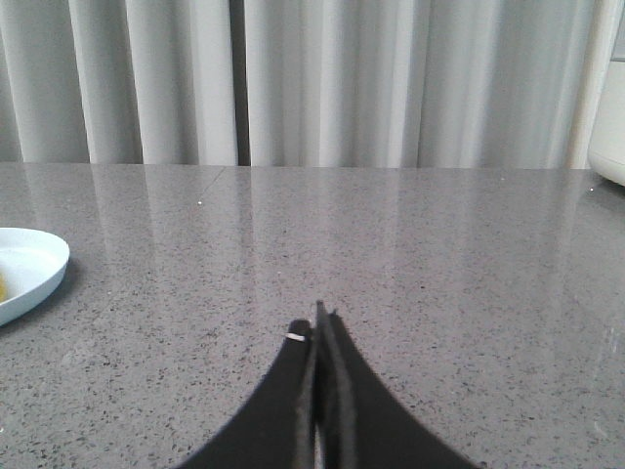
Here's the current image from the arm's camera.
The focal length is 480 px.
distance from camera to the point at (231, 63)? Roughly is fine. around 735 millimetres
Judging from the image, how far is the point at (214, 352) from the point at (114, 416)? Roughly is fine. around 68 millimetres
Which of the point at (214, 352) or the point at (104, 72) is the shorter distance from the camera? the point at (214, 352)
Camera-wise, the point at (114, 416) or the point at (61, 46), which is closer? the point at (114, 416)
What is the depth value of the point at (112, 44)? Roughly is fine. around 745 millimetres
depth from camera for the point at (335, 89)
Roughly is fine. around 719 millimetres
